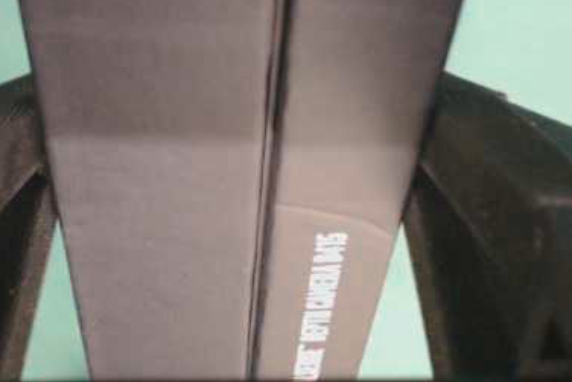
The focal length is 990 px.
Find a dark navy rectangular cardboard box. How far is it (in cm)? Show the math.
Position in the image: (233, 26)
Endpoints: (25, 28), (454, 28)
Apparent size = 454 - 25 = 429 px
Actual size ~ 4.5 cm
Depth = focal length * actual size / apparent size = 990 * 4.5 / 429 = 10.4 cm
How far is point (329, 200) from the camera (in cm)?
13.0
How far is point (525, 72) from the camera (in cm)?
28.7
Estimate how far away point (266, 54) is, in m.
0.106
